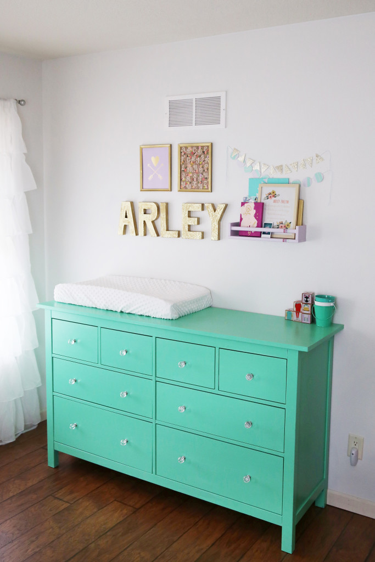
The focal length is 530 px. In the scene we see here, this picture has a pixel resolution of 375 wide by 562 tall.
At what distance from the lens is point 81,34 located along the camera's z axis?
2725mm

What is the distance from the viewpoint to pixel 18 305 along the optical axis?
10.6ft

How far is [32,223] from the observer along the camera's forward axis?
3377 mm

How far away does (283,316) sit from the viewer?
2.64 metres

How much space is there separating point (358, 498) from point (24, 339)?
81.6 inches

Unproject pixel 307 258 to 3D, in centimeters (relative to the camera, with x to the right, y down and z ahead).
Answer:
(57, -11, 255)

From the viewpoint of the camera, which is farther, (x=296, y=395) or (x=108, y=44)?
(x=108, y=44)

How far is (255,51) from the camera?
101 inches

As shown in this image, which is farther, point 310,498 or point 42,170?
point 42,170

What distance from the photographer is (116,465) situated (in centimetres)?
271

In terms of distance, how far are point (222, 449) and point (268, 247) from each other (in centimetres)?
99

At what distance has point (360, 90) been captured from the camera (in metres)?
2.33

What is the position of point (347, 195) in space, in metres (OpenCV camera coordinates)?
(0.73, -0.39, 2.42)

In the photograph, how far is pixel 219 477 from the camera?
93.7 inches

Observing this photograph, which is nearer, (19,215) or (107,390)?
(107,390)

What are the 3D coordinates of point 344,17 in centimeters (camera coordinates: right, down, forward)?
(69, -115, 233)

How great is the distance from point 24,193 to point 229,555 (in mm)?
2310

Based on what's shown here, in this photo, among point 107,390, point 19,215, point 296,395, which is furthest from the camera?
point 19,215

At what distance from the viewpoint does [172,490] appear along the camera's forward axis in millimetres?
2703

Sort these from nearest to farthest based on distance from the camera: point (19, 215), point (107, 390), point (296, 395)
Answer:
point (296, 395) < point (107, 390) < point (19, 215)

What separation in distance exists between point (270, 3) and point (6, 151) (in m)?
1.69

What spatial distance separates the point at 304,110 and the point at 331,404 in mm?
1397

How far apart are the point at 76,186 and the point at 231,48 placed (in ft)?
4.10
